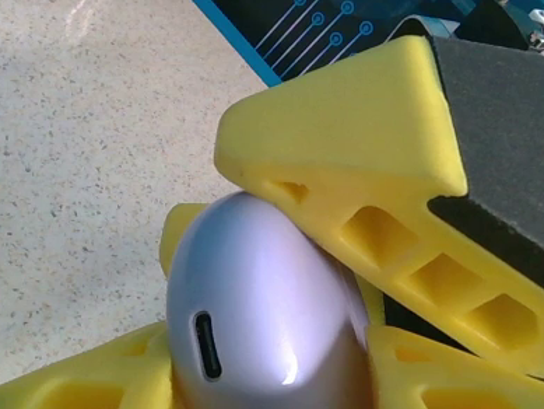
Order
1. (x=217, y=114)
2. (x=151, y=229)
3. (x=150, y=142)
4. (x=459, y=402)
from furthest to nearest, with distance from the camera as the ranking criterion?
(x=217, y=114) > (x=150, y=142) > (x=151, y=229) > (x=459, y=402)

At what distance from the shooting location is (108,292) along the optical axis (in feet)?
1.165

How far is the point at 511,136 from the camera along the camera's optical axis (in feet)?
0.266

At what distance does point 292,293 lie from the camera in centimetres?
7.8

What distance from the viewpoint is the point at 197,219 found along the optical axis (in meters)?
0.086

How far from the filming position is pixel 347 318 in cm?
8.6

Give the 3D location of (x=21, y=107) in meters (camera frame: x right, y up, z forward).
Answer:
(-0.185, 0.072, 0.396)

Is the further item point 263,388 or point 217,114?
point 217,114

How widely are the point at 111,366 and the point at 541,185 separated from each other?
0.215 feet

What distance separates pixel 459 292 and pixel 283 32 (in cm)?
69.7

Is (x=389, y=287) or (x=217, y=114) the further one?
(x=217, y=114)

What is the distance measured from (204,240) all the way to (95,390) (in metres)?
0.024

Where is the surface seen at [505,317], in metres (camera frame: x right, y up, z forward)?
(0.038, -0.018, 0.089)

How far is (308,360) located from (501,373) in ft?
0.084

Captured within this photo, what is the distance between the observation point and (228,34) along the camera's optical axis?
73.6cm

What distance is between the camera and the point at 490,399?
0.231 ft

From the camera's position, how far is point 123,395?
7.0cm
